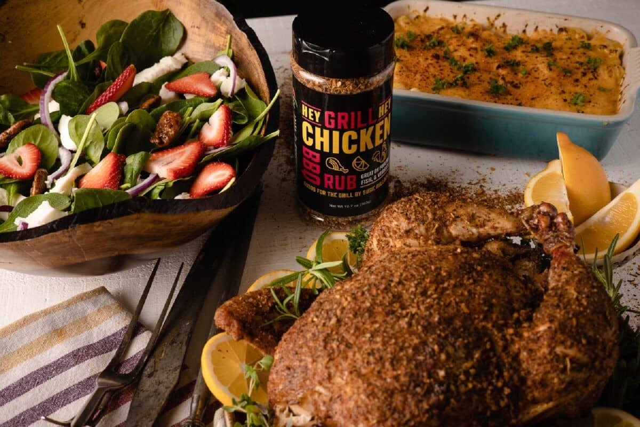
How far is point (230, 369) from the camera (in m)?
0.73
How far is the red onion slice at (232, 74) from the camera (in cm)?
91.7
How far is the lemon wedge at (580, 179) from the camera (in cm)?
84.7
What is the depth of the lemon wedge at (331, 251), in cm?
81.7
